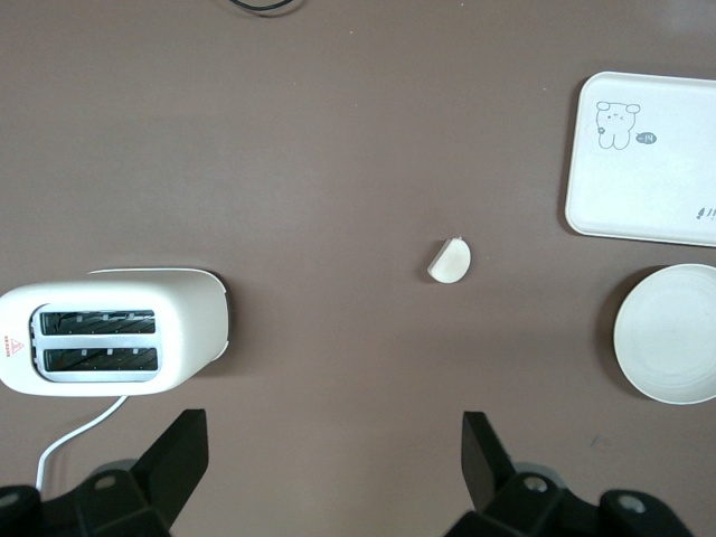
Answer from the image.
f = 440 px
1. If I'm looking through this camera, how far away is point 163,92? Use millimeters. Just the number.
597
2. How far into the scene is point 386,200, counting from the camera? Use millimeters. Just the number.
607
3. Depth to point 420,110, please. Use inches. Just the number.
23.4
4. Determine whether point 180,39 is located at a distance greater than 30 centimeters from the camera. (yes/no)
Yes
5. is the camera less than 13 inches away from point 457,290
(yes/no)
No
